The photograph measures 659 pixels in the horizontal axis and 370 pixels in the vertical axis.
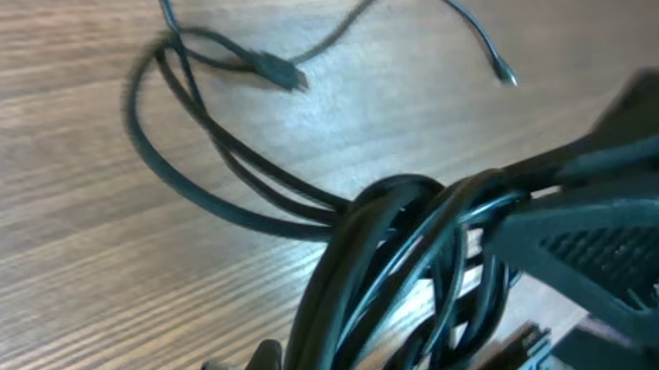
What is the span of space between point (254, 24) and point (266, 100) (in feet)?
0.133

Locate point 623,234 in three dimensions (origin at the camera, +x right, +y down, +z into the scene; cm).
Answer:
(7.9, 1.3, 12.6)

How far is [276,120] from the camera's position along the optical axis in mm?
259

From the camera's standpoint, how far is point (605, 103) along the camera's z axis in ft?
1.662

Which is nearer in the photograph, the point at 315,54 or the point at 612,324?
the point at 612,324

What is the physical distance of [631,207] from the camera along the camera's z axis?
117 mm

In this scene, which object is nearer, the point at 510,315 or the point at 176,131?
the point at 176,131

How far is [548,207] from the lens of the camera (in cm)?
12.0

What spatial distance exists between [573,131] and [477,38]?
0.187m

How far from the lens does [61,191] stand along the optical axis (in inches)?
7.66

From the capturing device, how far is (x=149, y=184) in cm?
21.9

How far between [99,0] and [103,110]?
1.86 inches

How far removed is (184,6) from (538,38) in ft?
1.040

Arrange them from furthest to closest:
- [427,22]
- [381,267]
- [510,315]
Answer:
[510,315], [427,22], [381,267]

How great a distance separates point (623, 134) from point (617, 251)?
0.034 meters

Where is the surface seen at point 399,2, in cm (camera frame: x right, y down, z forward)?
(4.4, -11.9, 30.2)

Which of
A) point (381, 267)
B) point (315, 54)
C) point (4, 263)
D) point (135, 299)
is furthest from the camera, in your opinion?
point (315, 54)

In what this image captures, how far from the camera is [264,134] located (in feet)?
0.836

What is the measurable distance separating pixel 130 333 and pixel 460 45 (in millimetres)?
295

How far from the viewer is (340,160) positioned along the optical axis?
29.2 cm

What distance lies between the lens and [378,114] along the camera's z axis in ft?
1.006

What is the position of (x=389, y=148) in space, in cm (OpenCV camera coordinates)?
(4.0, -2.5, 31.8)

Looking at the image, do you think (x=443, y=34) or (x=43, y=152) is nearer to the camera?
(x=43, y=152)
